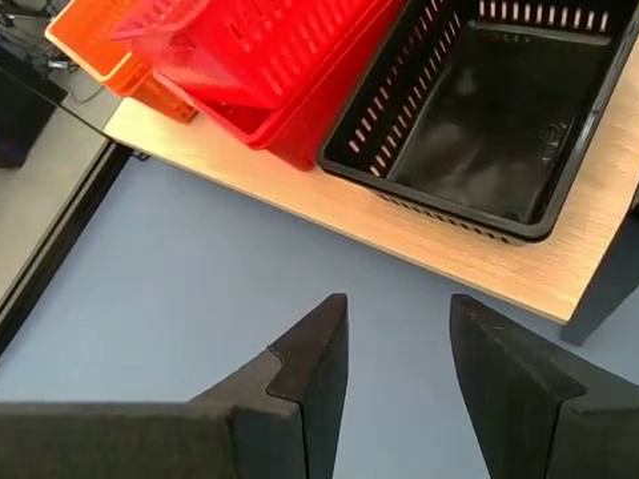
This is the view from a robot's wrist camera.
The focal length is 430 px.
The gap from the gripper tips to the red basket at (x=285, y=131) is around 15.5 centimeters.
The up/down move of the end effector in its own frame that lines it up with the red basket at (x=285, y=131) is 3.3 centimeters up.
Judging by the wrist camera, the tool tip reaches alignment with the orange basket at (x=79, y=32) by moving up.
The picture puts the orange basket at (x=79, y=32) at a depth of 32.2 centimeters.
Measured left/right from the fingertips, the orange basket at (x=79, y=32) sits 22.3 centimeters left.
